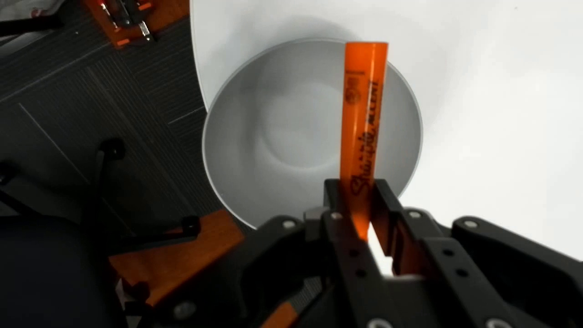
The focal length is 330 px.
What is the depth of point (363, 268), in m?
0.09
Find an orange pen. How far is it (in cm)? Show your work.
Location: (363, 109)
Edge pixels: (341, 140), (377, 142)
Size in pixels = sqrt((377 - 341)^2 + (142 - 140)^2) = 36 px
Physical size: about 1.7 cm
Distance from the camera = focal length * physical size / size in pixels = 330 * 1.7 / 36 = 15.6 cm
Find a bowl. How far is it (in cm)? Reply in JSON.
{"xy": [296, 141], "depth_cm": 31.5}
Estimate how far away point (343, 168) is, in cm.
16.4
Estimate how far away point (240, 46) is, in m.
0.28
